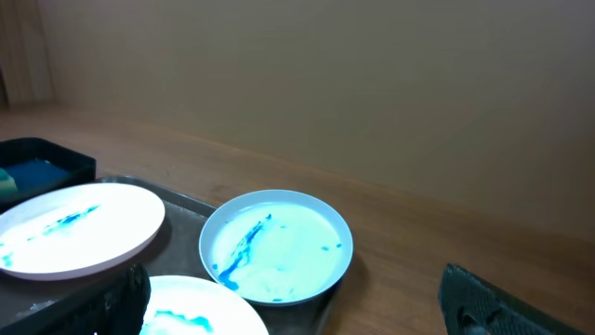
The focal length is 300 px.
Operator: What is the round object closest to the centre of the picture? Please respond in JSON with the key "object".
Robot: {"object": "plate"}
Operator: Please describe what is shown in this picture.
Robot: Three white plates marked with blue streaks rest on or near a dark tray on a brown tabletop, with a dark open container at the left, a plain wall behind, and dark gripper fingers at the lower edges.
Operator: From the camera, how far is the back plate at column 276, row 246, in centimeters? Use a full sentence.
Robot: As far as I can tell, the back plate at column 276, row 246 is 37.8cm from the camera.
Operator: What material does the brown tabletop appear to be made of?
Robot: Wood
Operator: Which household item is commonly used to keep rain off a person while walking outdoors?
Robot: An umbrella
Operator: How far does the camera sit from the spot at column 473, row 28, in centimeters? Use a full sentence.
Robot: The camera sees the spot at column 473, row 28 at a depth of 46.4cm.
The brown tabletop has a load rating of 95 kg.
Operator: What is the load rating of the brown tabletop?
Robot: The load rating of the brown tabletop is 95 kg.
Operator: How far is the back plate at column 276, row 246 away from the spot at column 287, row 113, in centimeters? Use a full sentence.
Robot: Between the back plate at column 276, row 246 and the spot at column 287, row 113, the distance is 33.4cm.
